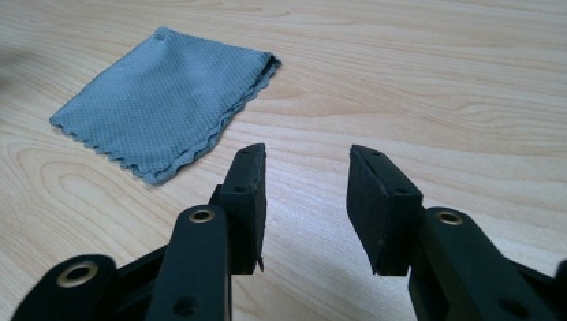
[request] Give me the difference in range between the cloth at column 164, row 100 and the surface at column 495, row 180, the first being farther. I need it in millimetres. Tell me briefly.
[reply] 69 millimetres.
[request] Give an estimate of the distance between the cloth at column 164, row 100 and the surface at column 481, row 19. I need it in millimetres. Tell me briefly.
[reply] About 253 millimetres apart.
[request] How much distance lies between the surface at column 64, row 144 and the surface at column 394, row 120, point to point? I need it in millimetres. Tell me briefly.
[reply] approx 221 millimetres
